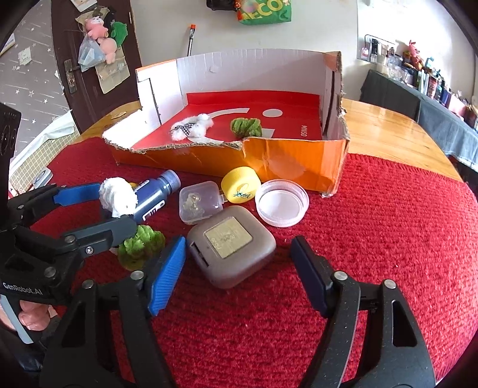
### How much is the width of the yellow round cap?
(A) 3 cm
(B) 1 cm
A

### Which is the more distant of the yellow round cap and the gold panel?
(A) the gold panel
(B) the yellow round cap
B

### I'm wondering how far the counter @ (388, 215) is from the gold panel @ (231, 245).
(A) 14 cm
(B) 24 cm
A

